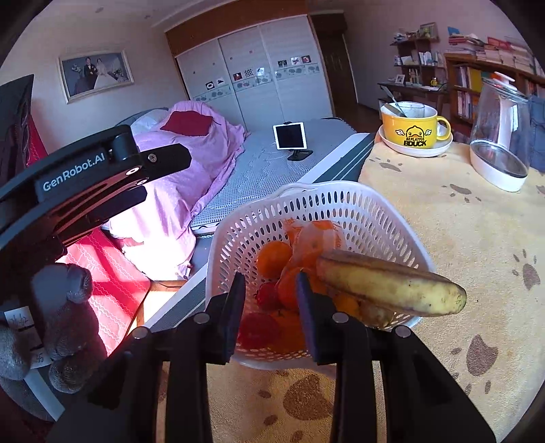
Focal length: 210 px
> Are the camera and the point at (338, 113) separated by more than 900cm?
No.
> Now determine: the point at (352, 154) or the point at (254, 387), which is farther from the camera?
The point at (352, 154).
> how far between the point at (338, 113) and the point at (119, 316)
About 459.3cm.
